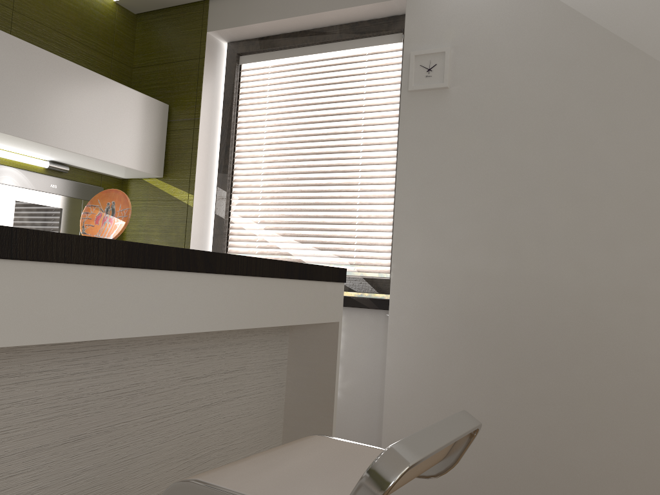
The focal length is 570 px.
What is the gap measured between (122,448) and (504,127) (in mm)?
1880

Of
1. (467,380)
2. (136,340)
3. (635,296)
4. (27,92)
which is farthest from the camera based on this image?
(27,92)

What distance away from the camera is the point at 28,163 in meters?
2.90

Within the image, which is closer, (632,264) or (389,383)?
(632,264)

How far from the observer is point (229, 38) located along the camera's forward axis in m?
3.38

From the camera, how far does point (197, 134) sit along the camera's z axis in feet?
10.7

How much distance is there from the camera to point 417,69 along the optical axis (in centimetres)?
258

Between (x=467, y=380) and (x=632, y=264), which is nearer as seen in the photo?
(x=632, y=264)

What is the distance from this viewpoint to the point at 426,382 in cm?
246

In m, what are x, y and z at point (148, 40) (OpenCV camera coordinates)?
(-1.11, -1.27, 3.50)

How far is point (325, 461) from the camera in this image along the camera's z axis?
3.52ft

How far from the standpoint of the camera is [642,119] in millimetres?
2178

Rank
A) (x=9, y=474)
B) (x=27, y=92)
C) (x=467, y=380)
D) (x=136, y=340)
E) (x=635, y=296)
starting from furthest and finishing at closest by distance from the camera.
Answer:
1. (x=27, y=92)
2. (x=467, y=380)
3. (x=635, y=296)
4. (x=136, y=340)
5. (x=9, y=474)

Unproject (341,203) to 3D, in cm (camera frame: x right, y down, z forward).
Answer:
(6, -23, 304)

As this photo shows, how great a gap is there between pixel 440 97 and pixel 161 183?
5.63 ft

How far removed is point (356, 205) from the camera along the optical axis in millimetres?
12975

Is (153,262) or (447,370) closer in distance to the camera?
(153,262)

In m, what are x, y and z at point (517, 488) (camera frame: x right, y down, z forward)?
(0.74, 0.96, 2.26)

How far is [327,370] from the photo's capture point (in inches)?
81.7

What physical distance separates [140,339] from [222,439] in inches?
20.3

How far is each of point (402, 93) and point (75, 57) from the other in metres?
1.86

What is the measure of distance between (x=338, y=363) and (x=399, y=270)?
25.3 inches

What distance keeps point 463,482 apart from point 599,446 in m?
0.55
